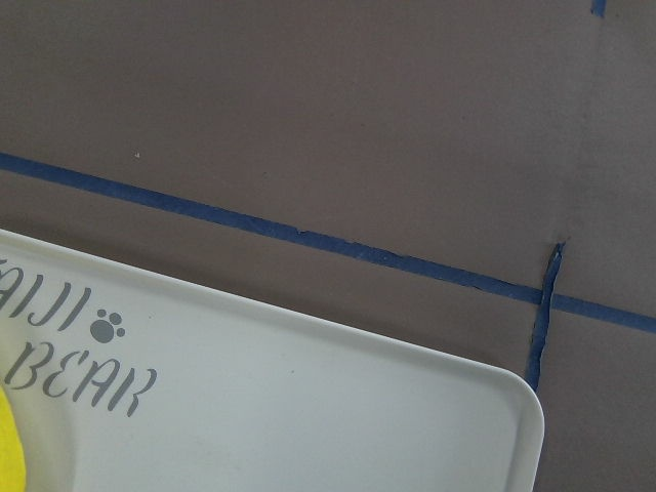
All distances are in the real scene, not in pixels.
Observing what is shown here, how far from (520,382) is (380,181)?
15.1 centimetres

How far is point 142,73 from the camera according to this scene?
0.985ft

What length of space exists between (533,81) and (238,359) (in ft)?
0.88

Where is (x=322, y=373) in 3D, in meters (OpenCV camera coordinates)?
(-0.004, 0.076, 0.289)

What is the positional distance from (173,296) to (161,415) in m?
0.07

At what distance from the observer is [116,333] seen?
280mm

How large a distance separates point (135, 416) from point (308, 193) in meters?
0.17

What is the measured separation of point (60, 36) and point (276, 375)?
25.0cm

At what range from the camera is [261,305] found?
0.28 m

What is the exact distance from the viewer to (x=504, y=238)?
1.020ft

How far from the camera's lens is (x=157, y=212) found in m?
0.29

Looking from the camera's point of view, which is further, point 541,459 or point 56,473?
point 541,459

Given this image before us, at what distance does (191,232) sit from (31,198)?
9.7cm

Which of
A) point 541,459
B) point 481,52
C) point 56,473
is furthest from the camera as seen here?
point 481,52

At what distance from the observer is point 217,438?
0.916 ft

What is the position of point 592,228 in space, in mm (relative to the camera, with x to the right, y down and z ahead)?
(176, -14, 317)

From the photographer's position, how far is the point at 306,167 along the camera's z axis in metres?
0.30

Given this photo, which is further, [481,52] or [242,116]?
[481,52]

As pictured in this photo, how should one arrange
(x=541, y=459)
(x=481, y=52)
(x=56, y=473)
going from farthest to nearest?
(x=481, y=52) > (x=541, y=459) > (x=56, y=473)

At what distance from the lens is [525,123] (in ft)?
1.05

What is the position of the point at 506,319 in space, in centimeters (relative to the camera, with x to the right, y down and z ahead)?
(11.4, 4.5, 30.5)

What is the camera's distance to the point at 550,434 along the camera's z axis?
0.984ft

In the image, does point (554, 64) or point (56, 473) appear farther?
point (554, 64)
